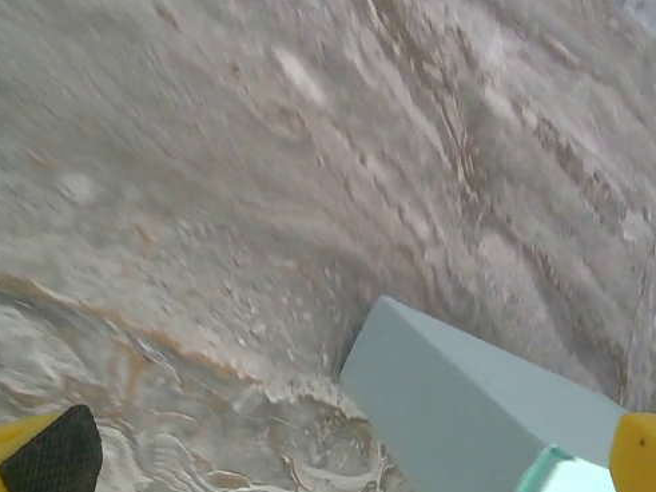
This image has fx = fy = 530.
Between the surface at x=273, y=397 and the surface at x=24, y=433, the one that lies farther from the camera is the surface at x=273, y=397.
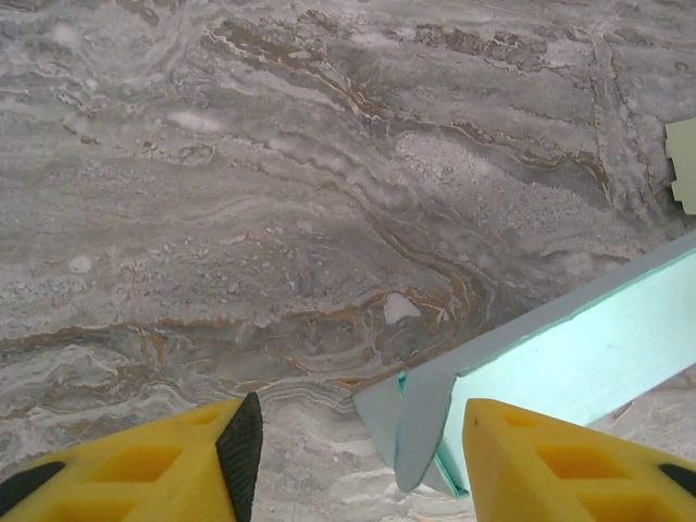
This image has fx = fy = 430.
Between the surface at x=421, y=138 and the surface at x=271, y=420, the one that lies farther from the camera is the surface at x=421, y=138.
